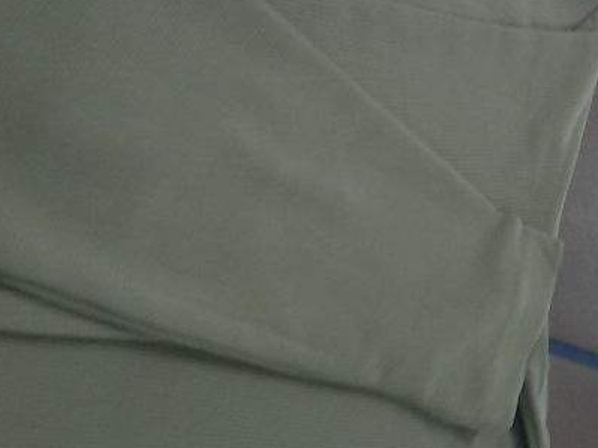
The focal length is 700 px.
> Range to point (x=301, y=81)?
30.2 cm
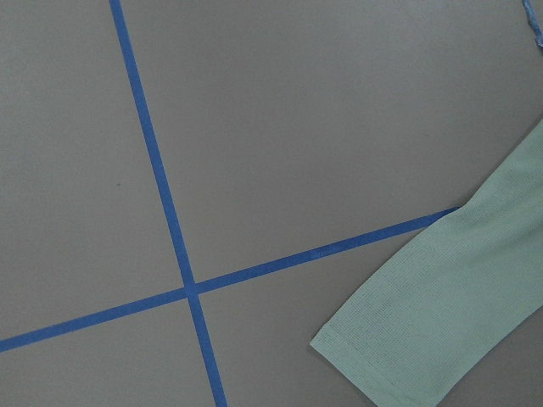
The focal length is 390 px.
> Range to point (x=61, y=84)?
37.8 cm
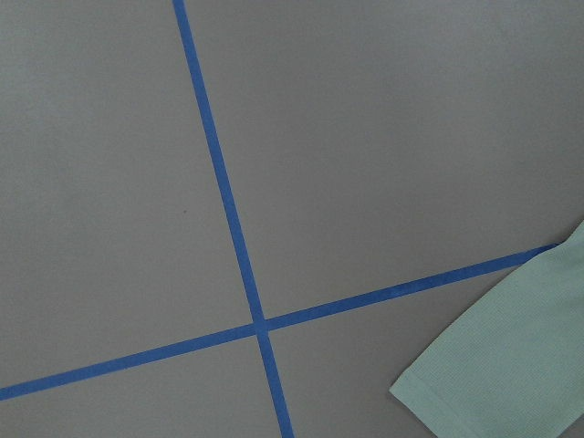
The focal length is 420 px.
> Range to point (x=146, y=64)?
38.4 cm
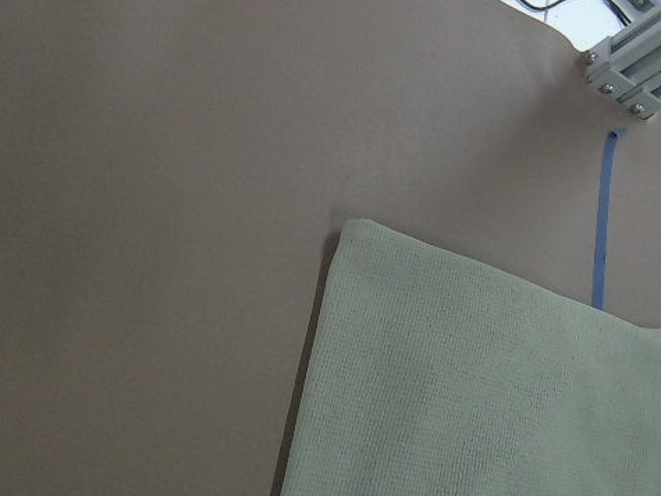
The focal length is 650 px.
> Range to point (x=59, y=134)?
30.0 cm
